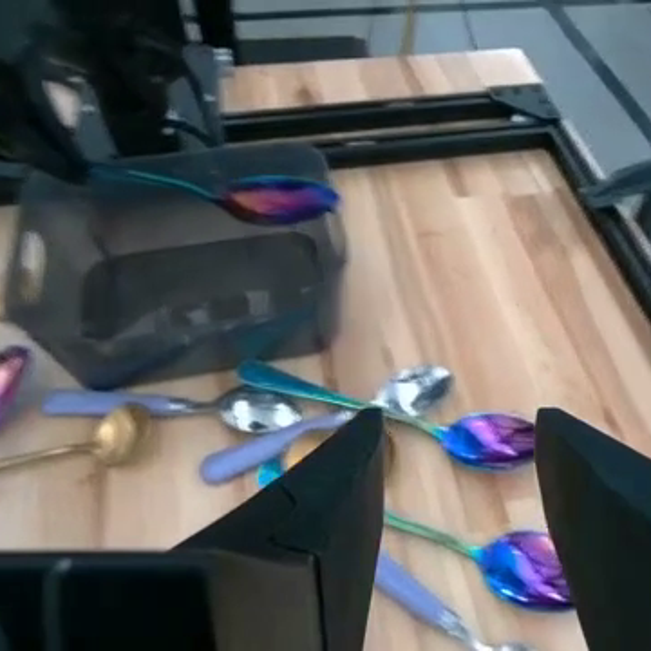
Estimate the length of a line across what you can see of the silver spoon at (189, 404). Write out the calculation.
Actual size ≈ 16.3 cm
Edge pixels: (50, 392), (301, 414)
Size in the image = √((301 - 50)² + (414 - 392)²) = 252 px
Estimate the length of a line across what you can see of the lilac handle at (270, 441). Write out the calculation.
Actual size ≈ 8.5 cm
Edge pixels: (200, 476), (327, 414)
Size in the image = √((327 - 200)² + (476 - 414)²) = 141 px
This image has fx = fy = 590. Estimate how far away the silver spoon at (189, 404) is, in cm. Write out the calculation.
Depth = focal length · actual size / size in the image = 590 · 16.3 / 252 = 38.2 cm
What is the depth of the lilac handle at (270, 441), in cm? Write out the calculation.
Depth = focal length · actual size / size in the image = 590 · 8.5 / 141 = 35.6 cm
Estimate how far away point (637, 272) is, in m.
0.472
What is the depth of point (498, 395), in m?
0.410
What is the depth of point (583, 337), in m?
0.445
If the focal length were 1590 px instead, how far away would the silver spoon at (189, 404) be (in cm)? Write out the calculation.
Depth = focal length · actual size / size in the image = 1590 · 16.3 / 252 = 102.8 cm
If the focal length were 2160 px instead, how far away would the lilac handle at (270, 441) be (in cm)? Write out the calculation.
Depth = focal length · actual size / size in the image = 2160 · 8.5 / 141 = 130.2 cm
